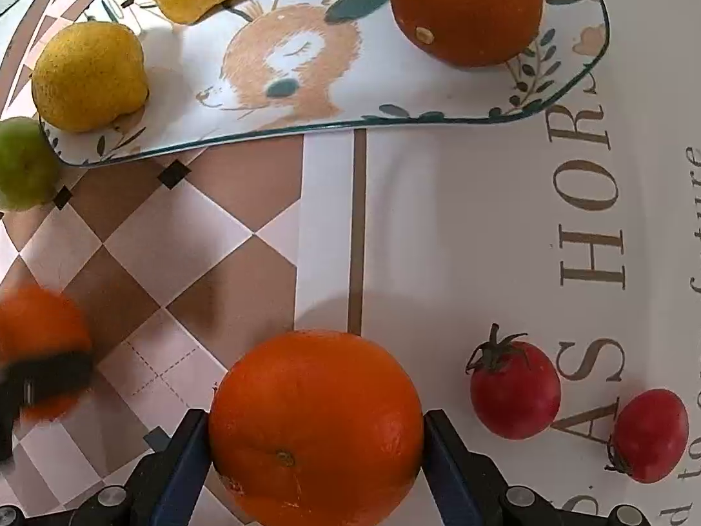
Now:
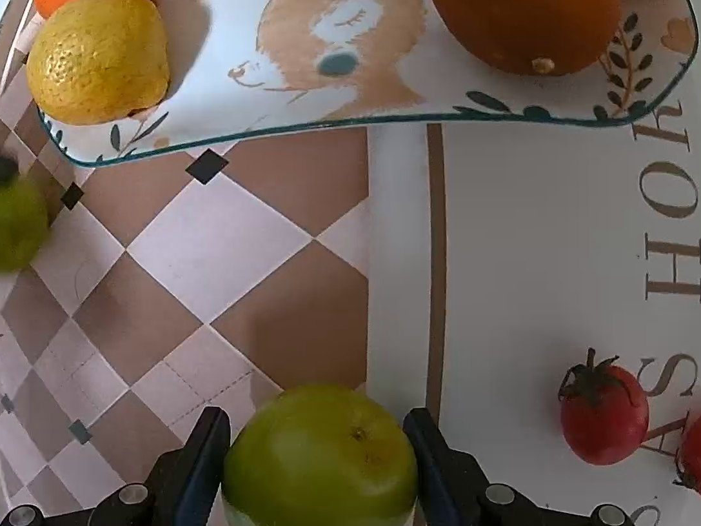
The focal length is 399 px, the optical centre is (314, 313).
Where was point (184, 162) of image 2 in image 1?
[156, 171]
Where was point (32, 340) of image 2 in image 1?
hidden
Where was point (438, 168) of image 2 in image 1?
[360, 173]
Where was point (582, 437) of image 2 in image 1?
[490, 411]
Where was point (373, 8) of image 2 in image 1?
[317, 40]
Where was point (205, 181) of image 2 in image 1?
[171, 186]
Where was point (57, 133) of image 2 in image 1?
[53, 140]
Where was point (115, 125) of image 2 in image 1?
[101, 136]
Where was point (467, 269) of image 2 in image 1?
[382, 258]
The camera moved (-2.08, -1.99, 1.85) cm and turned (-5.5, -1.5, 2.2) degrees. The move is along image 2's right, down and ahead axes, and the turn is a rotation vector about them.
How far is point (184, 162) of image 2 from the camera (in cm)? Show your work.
Same point in image 1: (156, 171)
Lens distortion: too large to triangulate
Depth by eye ≈ 14.4 cm
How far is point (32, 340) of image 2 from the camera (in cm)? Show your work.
Same point in image 1: hidden, so can't triangulate
Depth by eye ≈ 18.2 cm
